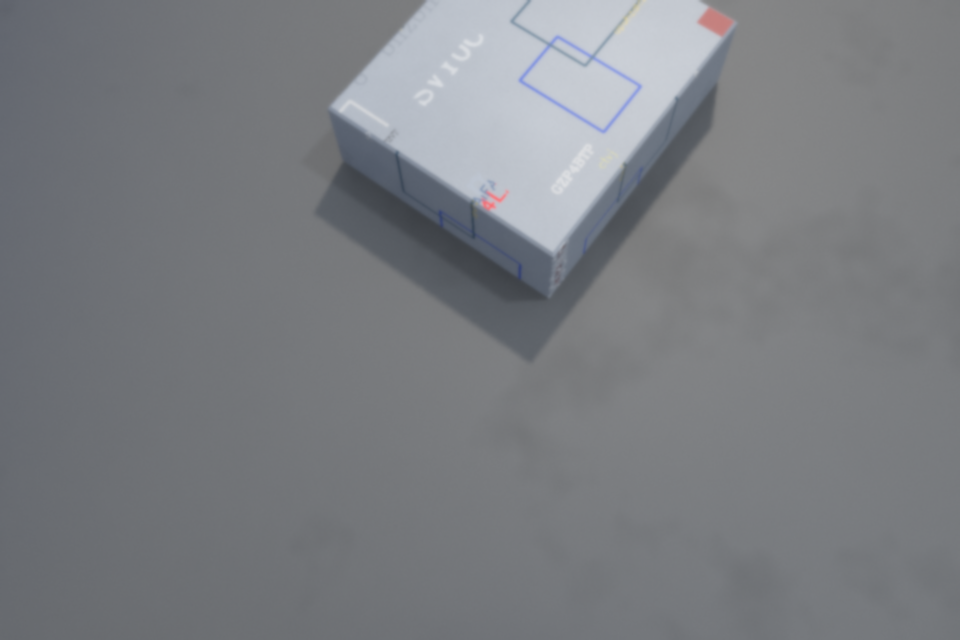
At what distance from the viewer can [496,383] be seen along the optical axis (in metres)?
0.269

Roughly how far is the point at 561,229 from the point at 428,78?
56 mm

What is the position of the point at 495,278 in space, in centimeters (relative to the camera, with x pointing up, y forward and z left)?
(1.1, 28.0, -0.4)

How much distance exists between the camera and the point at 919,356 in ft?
0.884

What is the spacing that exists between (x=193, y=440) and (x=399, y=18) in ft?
0.460

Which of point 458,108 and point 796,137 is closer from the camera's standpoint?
point 458,108

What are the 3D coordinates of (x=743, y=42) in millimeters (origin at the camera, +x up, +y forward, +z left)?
(83, 306, -78)

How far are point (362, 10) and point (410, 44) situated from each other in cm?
4.7

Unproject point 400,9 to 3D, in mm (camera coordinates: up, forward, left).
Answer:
(95, 313, 24)

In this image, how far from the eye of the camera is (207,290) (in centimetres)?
28.1

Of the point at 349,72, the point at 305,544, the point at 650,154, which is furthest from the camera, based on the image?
the point at 349,72

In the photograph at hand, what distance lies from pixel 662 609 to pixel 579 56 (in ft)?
0.468

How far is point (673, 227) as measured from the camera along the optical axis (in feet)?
0.933

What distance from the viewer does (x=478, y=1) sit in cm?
27.9

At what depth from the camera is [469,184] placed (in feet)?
0.849

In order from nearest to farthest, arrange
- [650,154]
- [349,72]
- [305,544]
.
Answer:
[305,544], [650,154], [349,72]

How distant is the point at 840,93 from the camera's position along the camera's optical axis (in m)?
0.299

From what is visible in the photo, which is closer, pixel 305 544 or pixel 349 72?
pixel 305 544

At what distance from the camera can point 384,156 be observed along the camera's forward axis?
10.63 inches

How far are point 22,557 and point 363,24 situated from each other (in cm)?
17.7

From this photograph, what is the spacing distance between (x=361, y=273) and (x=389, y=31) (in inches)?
3.14

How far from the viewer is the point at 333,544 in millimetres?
255
